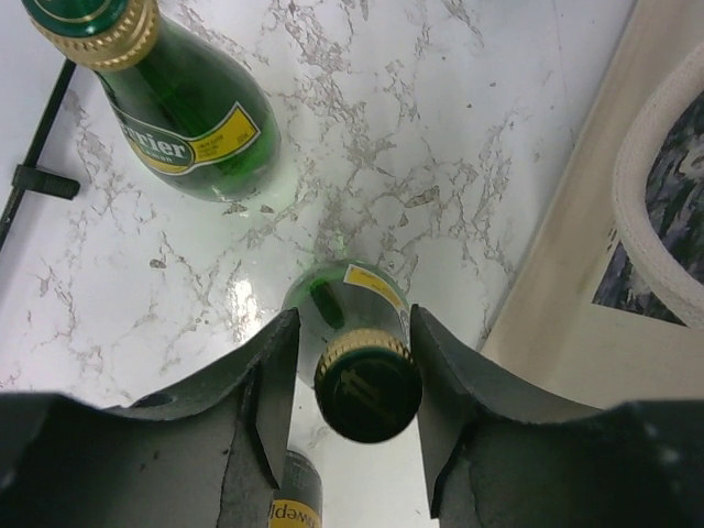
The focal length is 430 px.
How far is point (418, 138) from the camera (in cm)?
29.4
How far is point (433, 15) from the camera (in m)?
0.29
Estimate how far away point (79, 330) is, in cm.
27.8
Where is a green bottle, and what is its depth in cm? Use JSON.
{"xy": [194, 114], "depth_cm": 15.3}
